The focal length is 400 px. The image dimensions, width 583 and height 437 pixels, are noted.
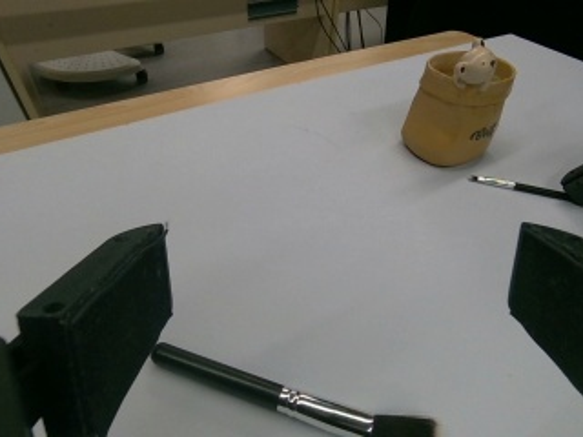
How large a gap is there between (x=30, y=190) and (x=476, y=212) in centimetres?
35.5

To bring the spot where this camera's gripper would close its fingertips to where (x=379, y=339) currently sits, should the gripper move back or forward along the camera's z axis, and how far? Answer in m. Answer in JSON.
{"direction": "forward", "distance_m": 0.114}

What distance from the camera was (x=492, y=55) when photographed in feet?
0.938

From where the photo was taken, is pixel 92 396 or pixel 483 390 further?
pixel 483 390

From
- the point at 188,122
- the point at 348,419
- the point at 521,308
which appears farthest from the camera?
the point at 188,122

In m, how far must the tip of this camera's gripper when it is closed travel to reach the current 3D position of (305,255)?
0.161

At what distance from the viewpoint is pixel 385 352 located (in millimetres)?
221

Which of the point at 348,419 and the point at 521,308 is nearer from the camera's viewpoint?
the point at 521,308

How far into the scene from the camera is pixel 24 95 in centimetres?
123.3

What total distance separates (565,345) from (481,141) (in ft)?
0.977

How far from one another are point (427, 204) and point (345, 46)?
173.7 cm

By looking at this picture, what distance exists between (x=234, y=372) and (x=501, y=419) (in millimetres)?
137

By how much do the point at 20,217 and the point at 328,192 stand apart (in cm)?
23.4

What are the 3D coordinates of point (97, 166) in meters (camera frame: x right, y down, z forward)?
(-0.167, -0.045, 0.342)

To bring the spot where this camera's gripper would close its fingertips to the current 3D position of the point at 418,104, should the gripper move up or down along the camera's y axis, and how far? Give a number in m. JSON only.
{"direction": "up", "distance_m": 0.107}

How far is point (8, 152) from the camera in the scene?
1.268 feet

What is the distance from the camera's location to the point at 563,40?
1023 mm

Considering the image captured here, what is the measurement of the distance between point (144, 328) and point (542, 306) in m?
0.085

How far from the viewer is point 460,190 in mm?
329

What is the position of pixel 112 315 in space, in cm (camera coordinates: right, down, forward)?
(-3.2, 1.7, 7.0)

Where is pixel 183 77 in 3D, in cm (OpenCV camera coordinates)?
(-51.4, -67.1, 188.4)

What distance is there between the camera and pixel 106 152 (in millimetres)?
359

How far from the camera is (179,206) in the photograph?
0.307m

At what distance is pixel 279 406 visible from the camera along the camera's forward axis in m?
0.193

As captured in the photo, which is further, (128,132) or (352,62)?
(352,62)

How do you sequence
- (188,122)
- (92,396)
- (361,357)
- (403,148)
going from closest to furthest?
(92,396), (361,357), (403,148), (188,122)

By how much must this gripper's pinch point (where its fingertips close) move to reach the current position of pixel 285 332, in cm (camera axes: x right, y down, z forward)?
(-1.5, 5.9, 11.6)
